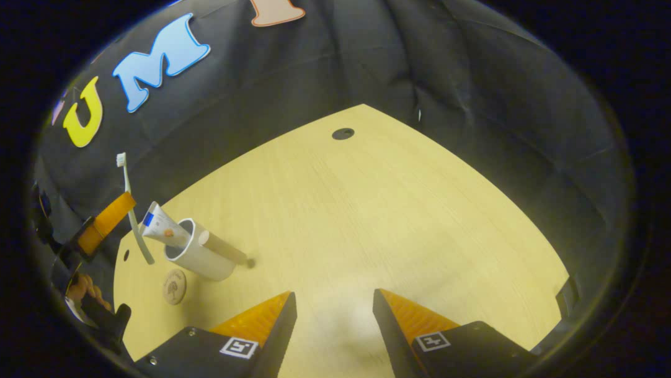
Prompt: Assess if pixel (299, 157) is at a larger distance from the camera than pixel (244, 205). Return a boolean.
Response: True

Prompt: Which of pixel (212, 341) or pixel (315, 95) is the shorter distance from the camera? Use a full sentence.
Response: Between pixel (315, 95) and pixel (212, 341), the nearer to the camera turns out to be pixel (212, 341).

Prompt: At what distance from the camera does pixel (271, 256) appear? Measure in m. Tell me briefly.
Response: Pixel (271, 256) has a depth from the camera of 0.269 meters.

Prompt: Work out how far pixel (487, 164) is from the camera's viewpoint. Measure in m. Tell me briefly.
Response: Along the camera's viewing axis, pixel (487, 164) is 0.476 meters out.

